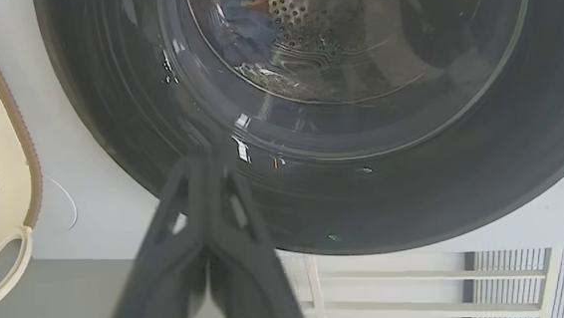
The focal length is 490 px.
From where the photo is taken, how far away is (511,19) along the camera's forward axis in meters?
0.376

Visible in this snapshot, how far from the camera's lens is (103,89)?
400 mm

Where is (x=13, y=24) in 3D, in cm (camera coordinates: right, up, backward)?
(-24.9, 12.2, -41.4)

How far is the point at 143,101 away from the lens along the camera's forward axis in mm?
415

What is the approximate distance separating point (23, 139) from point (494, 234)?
18.90 inches

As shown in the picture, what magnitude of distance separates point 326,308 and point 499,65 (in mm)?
1574

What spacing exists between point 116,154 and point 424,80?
0.282 meters

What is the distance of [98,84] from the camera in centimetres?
39.8

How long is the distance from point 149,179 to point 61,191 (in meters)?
0.158

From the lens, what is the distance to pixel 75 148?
50.1cm

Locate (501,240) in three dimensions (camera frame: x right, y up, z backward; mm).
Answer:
(216, -79, -531)

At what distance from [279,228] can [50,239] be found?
1.020ft

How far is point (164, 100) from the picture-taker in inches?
16.76

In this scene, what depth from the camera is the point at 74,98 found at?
409mm

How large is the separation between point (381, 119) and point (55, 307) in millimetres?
560

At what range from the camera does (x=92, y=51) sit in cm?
38.4

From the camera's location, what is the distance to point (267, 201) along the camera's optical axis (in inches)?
18.40

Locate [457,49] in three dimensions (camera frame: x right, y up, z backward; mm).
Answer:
(144, 90, -410)
